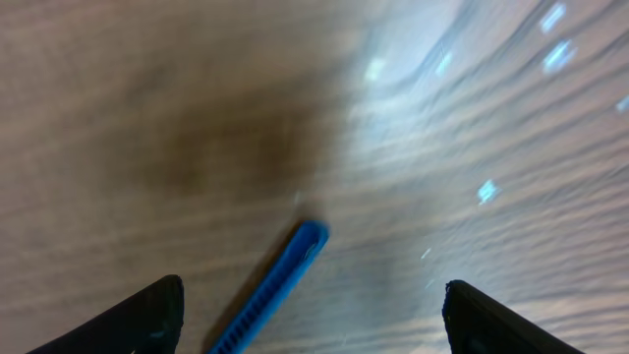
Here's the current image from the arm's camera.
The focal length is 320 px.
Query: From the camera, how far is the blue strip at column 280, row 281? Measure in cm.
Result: roughly 13.7 cm
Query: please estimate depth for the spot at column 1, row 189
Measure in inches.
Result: roughly 5.3 in
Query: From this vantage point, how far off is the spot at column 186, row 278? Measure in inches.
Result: roughly 5.5 in
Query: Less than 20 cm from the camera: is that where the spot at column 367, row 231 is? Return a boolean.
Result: true
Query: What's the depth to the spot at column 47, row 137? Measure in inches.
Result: roughly 5.1 in
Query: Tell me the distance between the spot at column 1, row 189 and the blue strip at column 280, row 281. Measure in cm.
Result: roughly 12.5 cm
